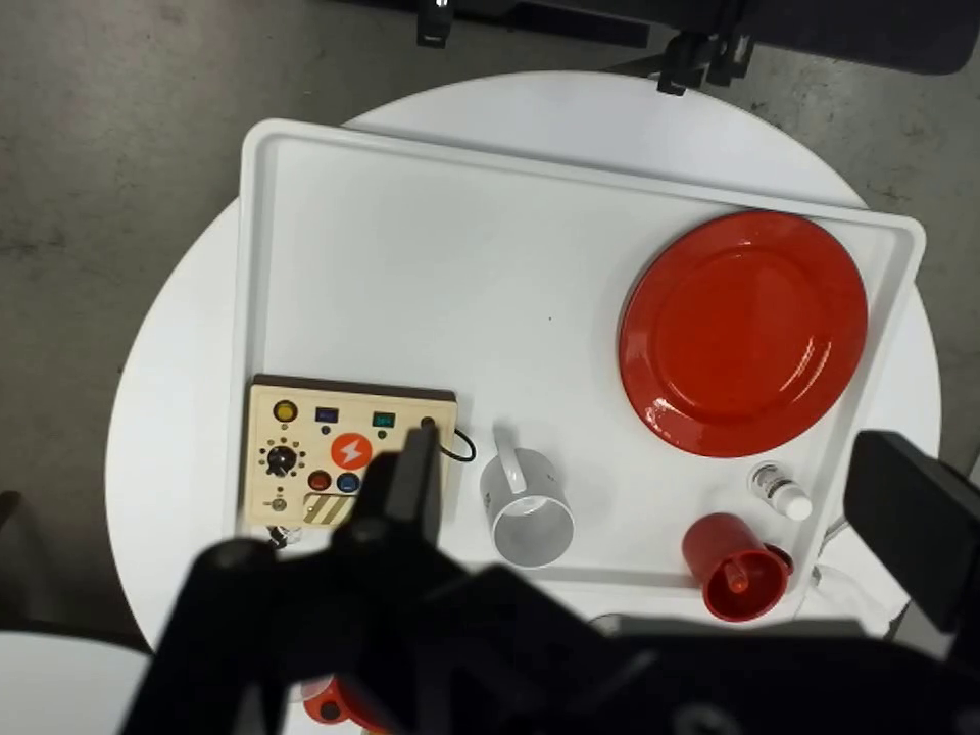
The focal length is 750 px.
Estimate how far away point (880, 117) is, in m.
1.59
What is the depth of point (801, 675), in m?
0.09
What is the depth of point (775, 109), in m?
1.56
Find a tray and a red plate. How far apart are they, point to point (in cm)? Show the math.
Tray: pixel (442, 261), depth ≈ 71.6 cm
Red plate: pixel (741, 338), depth ≈ 76.8 cm
Gap across the image ≈ 31.1 cm
Depth gap = 76.8 - 71.6 = 5.2 cm
Straight-line distance = √(gap across the image² + depth gap²) = √(31.1² + 5.2²) = 31.5 cm
